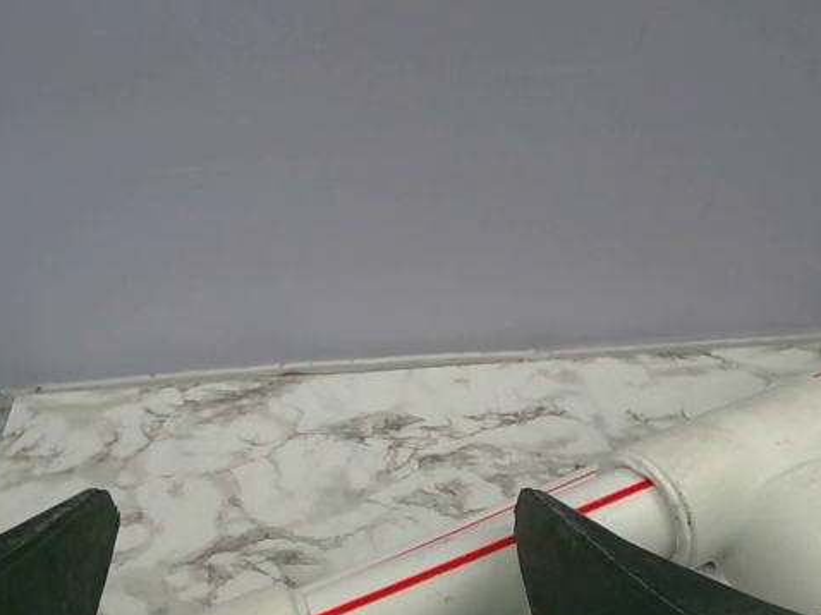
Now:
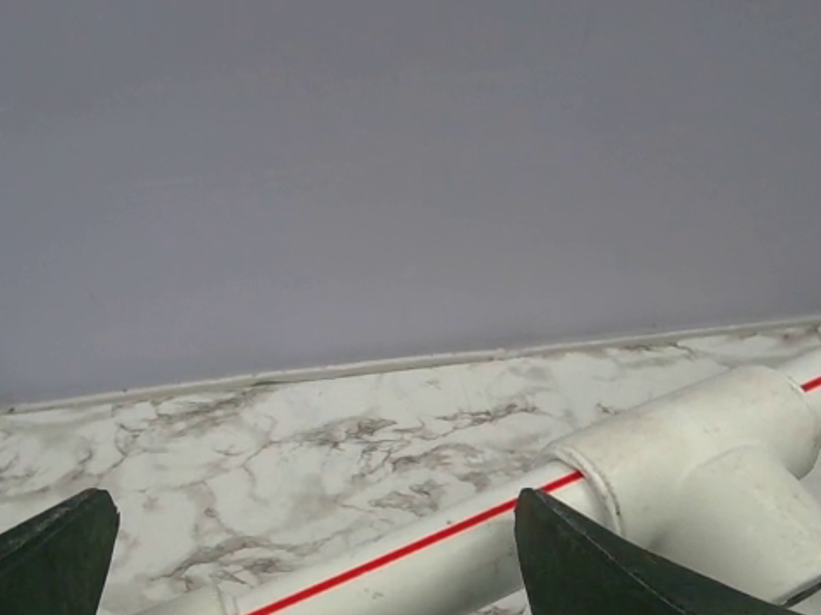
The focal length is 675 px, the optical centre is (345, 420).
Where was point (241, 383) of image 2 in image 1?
[268, 373]
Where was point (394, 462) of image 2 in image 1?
[420, 460]
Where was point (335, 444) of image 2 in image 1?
[361, 438]
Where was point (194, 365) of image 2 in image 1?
[223, 352]
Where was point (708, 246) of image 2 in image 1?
[749, 256]
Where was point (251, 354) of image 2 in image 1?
[280, 345]
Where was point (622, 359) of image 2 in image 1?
[654, 366]
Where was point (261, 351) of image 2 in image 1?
[291, 342]
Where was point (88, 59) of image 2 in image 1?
[137, 41]
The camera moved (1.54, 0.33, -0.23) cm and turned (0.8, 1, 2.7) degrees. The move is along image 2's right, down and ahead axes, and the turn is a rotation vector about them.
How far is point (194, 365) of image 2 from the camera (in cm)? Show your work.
In image 1: (223, 352)
Lens distortion: small
Without the rotation = (223, 352) rotated by (-0.8, -1, -2.7) degrees = (208, 367)
Shift in x = 208 - 194 = 14 px
Pixels from centre = 208 - 345 = -137 px
Depth = (focal length * move right - pixels from centre * move ahead) / shift = (675 * 1.54 - (-137) * (-0.23)) / 14 = (1039.5 - 31.51) / 14 = 1007.99 / 14 = 72.0 cm
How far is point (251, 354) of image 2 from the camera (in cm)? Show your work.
In image 1: (280, 345)
Lens distortion: small
Without the rotation = (280, 345) rotated by (-0.8, -1, -2.7) degrees = (265, 358)
Shift in x = 265 - 251 = 14 px
Pixels from centre = 265 - 345 = -80 px
Depth = (focal length * move right - pixels from centre * move ahead) / shift = (675 * 1.54 - (-80) * (-0.23)) / 14 = (1039.5 - 18.4) / 14 = 1021.1 / 14 = 72.9 cm
